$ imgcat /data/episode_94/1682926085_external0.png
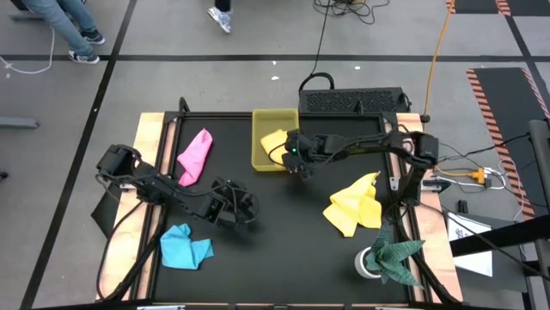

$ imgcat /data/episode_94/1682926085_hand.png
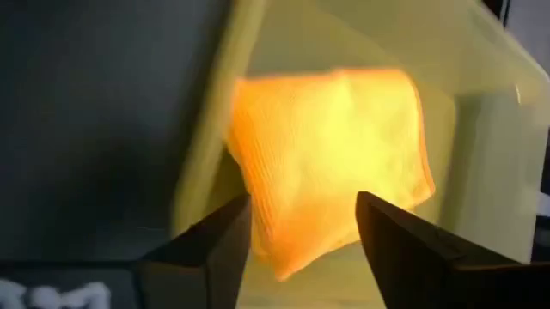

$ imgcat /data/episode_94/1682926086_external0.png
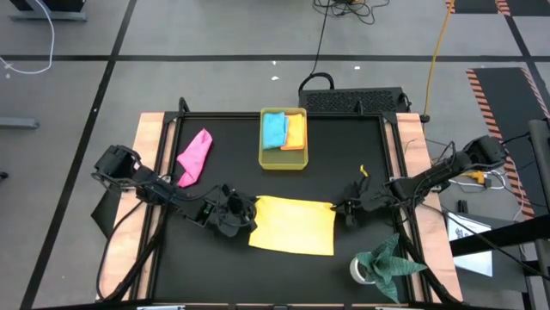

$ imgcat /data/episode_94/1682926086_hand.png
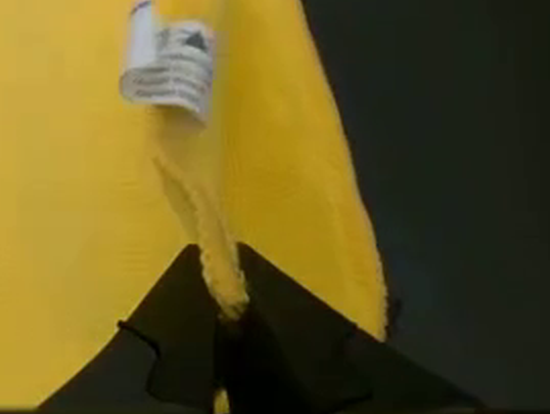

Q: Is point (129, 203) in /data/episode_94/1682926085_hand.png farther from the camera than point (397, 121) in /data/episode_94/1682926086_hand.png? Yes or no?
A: No
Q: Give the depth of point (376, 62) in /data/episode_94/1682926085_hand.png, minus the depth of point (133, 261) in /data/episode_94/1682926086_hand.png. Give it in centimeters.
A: 7.0 centimeters
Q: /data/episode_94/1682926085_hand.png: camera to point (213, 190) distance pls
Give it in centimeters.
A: 15.9 centimeters
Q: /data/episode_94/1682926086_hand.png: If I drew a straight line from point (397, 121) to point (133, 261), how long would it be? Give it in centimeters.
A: 7.1 centimeters
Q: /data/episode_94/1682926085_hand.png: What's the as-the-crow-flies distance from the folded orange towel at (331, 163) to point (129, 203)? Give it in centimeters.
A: 10.7 centimeters
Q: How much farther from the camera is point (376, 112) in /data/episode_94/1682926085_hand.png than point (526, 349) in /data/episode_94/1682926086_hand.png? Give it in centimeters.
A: 3.0 centimeters
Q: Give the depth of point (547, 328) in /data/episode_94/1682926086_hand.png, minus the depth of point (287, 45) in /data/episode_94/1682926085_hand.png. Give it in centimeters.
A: -3.9 centimeters
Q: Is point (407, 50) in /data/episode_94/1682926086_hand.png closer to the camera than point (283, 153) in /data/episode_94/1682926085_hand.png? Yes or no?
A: No
